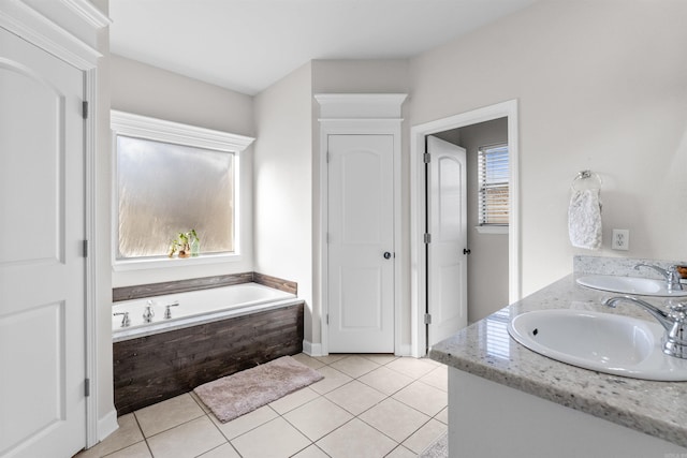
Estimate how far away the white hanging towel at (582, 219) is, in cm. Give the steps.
Edge pixels: (585, 189), (585, 249)
Actual size ≈ 33.7 cm
Apparent size = 249 − 189 = 60 px
Focal length ≈ 320 px
Depth = focal length × actual size / apparent size = 320 × 33.7 / 60 = 179.7 cm
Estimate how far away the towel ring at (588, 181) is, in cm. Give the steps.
Edge pixels: (572, 181), (602, 181)
Actual size ≈ 17.8 cm
Apparent size = 602 − 572 = 30 px
Depth = focal length × actual size / apparent size = 320 × 17.8 / 30 = 189.9 cm
